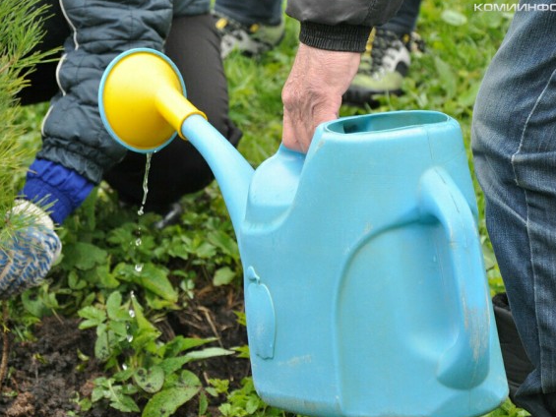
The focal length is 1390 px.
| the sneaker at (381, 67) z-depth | 2.93 m |
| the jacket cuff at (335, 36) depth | 1.63 m |
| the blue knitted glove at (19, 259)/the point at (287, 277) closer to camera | the point at (287, 277) |
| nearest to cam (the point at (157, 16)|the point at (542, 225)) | the point at (542, 225) |
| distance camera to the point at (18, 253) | 1.88 m |
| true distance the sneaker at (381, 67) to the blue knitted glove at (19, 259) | 1.27 m |
